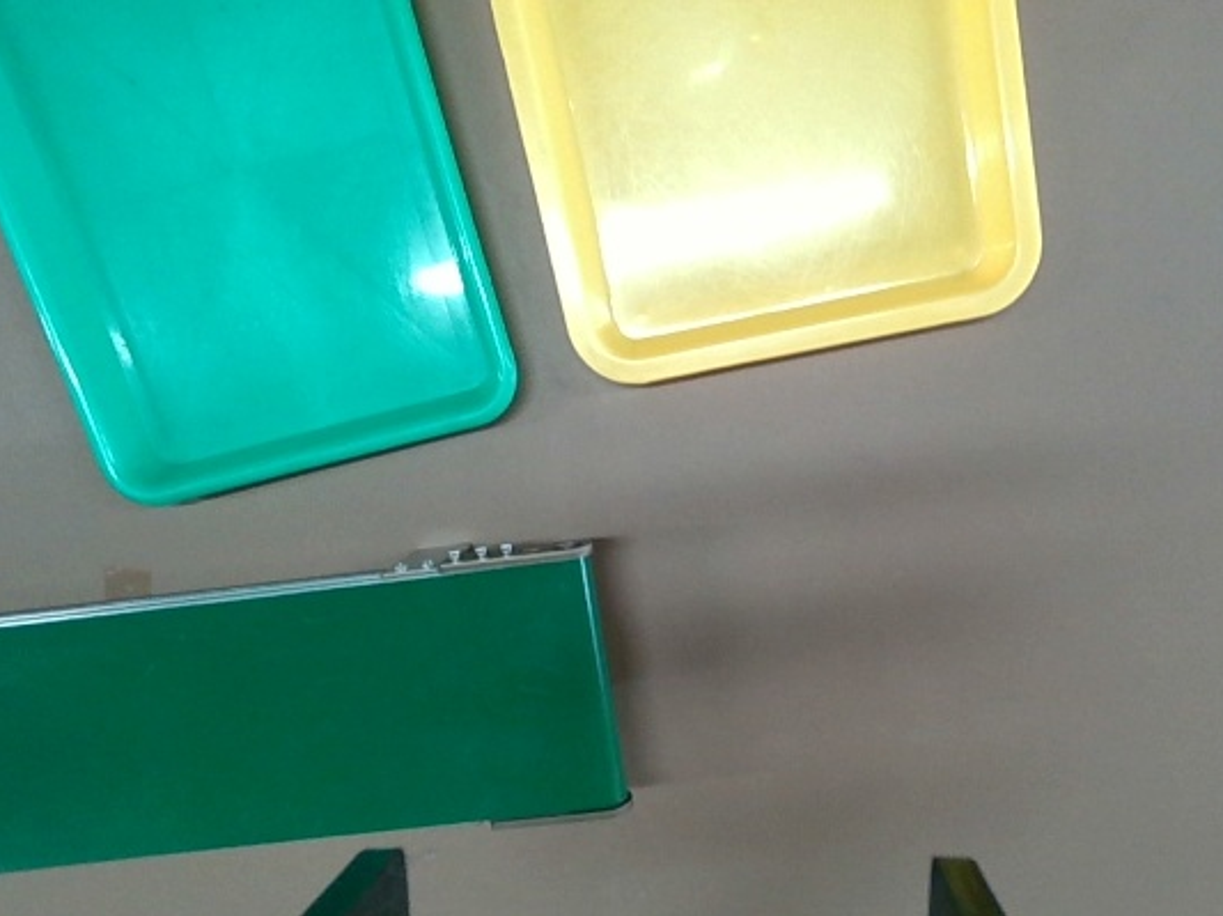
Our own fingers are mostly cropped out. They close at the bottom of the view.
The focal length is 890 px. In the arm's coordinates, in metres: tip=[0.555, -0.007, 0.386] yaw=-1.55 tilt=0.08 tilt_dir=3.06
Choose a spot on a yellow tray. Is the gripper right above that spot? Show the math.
Yellow tray: pixel (779, 177)
Where the gripper would land: (716, 525)
Offset right in the image ~ 0.038 m
Offset up in the image ~ 0.200 m
Image right, in the arm's axes = (cos(yaw), sin(yaw)) = (cos(-1.55), sin(-1.55)) = (0.021, -1.000)
Image up, in the arm's axes = (-sin(yaw), cos(yaw)) = (1.000, 0.021)
Move = offset right * image right + offset up * image up = 0.038 * (0.021, -1.000) + 0.200 * (1.000, 0.021) = (0.201, -0.034) m
New position = tip + move = (0.555, -0.007) + (0.201, -0.034) = (0.756, -0.041) m
Length of the move = sqrt(0.201**2 + (-0.034)**2) = 0.204 m
Lined up (within 0.02 m)? 0.204 >= 0.02, so no
